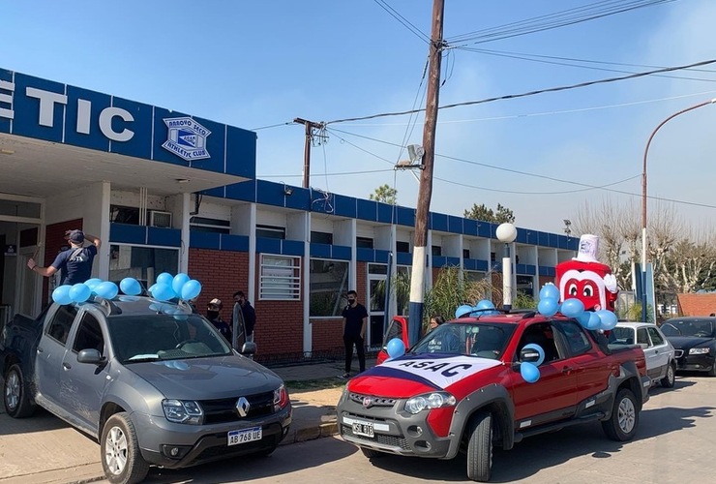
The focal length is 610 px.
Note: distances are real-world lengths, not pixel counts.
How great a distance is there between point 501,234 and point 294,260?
5473mm

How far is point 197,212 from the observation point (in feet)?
43.7

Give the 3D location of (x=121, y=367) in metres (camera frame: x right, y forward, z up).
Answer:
(-2.44, 6.26, -1.29)

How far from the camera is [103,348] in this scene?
663 centimetres

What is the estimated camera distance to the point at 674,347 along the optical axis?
51.0ft

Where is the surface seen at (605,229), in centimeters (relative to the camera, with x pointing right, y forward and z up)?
(1408, 3462, 69)

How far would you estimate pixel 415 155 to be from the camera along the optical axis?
38.7 ft

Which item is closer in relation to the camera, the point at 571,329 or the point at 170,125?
the point at 571,329

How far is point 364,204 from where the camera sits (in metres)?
17.4

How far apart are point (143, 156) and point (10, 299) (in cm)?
643

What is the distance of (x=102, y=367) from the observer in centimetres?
641

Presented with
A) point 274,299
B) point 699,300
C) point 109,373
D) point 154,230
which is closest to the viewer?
point 109,373

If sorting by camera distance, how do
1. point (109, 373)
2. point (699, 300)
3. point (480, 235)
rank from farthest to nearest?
point (699, 300) > point (480, 235) > point (109, 373)

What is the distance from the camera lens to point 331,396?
10594 millimetres

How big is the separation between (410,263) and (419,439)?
43.7 feet

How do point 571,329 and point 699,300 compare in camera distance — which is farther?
point 699,300

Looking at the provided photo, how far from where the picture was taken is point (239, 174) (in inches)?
440

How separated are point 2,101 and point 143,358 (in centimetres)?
431

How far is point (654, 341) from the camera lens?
510 inches

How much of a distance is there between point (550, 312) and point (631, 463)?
1951mm

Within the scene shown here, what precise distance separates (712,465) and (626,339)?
6041 mm

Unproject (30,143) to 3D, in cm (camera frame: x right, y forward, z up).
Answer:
(-471, 875, 141)
